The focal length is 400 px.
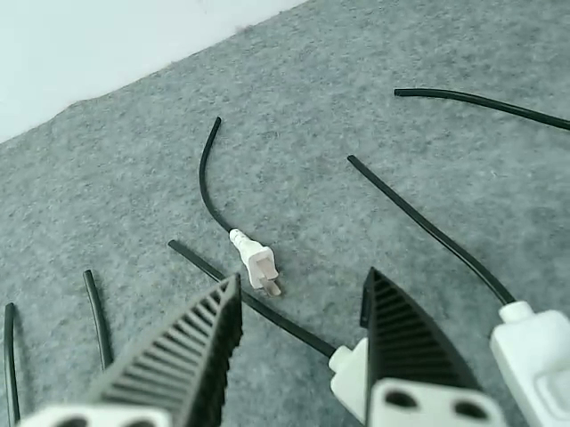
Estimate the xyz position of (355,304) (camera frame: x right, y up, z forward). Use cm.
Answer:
(3.5, -4.4, 19.6)

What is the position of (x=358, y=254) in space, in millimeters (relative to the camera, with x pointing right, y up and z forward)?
(39, -21, 211)

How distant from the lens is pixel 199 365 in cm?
8.7

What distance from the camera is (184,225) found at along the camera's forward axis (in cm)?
26.2

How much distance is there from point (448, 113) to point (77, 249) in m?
0.263

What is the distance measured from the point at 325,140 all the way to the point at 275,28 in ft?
0.588

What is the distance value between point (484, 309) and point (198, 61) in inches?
13.12

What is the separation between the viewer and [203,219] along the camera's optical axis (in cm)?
25.9

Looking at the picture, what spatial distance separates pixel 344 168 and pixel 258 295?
9.5cm

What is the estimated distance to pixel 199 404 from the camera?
0.078 metres

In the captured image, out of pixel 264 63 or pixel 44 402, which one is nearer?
pixel 44 402

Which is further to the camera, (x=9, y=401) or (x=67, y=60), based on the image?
(x=67, y=60)

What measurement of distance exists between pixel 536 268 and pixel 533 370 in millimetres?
56

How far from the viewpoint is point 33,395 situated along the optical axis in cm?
22.1

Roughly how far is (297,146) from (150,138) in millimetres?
136

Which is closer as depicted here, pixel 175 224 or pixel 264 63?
pixel 175 224

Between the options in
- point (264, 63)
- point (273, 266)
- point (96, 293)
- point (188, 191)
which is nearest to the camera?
point (273, 266)

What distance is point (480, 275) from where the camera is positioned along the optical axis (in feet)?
0.593

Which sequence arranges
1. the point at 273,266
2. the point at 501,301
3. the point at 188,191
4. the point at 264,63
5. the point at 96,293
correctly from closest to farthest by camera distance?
1. the point at 501,301
2. the point at 273,266
3. the point at 96,293
4. the point at 188,191
5. the point at 264,63

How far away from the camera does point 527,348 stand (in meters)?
0.150

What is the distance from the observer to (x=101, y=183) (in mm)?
317

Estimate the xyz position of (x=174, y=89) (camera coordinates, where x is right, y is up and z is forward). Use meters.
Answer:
(-0.101, 0.116, 0.373)

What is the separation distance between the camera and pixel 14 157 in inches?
15.16
